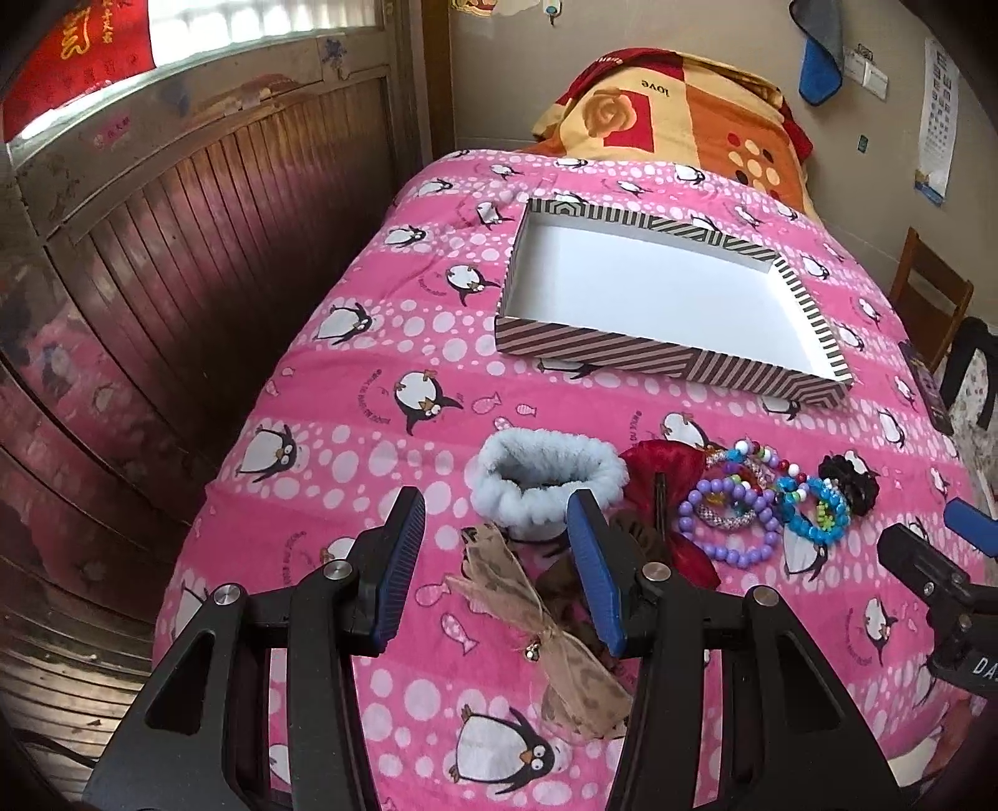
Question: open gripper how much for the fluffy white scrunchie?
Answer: Approximately 7.4 centimetres

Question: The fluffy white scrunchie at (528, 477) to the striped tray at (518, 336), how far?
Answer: Approximately 11.6 centimetres

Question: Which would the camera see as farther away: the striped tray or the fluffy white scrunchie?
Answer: The striped tray

